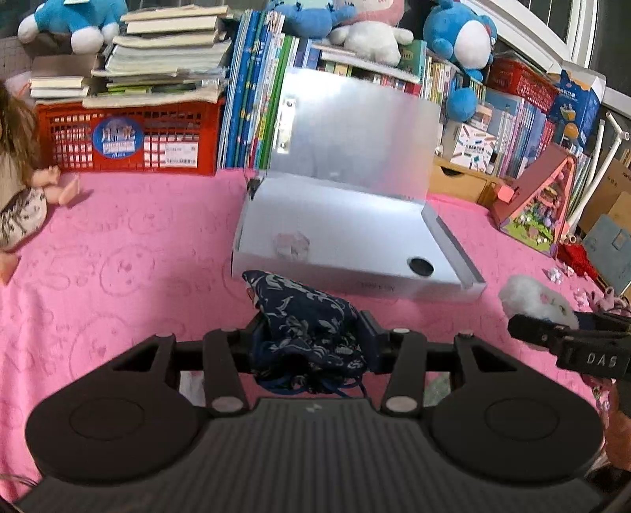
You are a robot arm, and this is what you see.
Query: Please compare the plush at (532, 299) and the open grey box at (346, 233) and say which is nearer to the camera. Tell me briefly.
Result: Should be the plush.
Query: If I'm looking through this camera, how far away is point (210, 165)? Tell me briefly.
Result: 47.7 centimetres, roughly.
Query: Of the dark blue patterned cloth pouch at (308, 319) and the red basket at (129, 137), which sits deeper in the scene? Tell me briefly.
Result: Looks like the red basket.
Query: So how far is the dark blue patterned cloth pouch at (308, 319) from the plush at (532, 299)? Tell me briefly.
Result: Roughly 17.5 centimetres in a straight line.
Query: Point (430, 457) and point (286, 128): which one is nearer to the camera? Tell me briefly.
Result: Going with point (430, 457).
